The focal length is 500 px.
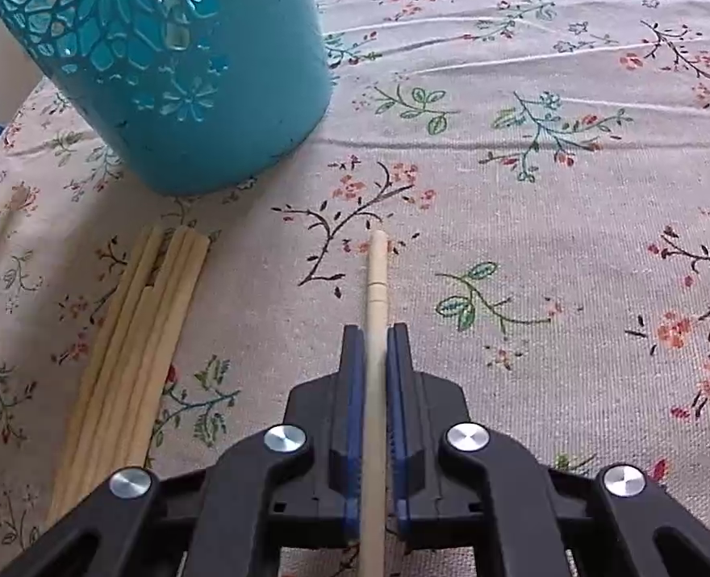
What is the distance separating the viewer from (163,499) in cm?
7.3

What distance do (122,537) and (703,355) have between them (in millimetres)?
130

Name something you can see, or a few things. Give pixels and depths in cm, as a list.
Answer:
- table (616, 84): 15.8 cm

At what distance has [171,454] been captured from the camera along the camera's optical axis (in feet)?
0.438

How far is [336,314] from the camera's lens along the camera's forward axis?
0.474 ft

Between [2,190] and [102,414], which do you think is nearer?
[102,414]

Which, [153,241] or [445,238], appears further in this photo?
[153,241]

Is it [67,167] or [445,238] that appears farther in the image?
[67,167]

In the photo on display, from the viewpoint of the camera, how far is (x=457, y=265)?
14.1cm

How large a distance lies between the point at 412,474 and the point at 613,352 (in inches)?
2.69

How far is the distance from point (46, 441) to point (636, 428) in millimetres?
181

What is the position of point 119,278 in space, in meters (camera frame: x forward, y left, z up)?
(0.177, 0.091, 0.002)

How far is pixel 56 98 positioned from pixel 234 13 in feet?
0.754

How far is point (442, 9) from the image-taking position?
0.212m

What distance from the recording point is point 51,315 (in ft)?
0.579

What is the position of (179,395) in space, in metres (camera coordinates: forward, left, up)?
(0.144, 0.054, -0.034)

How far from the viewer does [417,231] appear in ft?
0.497

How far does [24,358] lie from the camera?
0.550 ft
